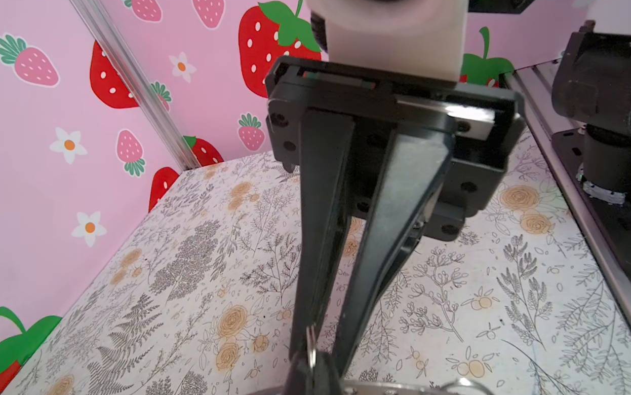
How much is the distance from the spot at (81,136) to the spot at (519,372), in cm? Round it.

75

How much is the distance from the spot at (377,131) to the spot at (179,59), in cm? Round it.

71

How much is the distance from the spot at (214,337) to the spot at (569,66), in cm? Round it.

44

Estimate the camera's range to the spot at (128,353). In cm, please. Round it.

44

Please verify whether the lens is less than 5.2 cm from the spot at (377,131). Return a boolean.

False

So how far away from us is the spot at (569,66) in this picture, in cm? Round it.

29

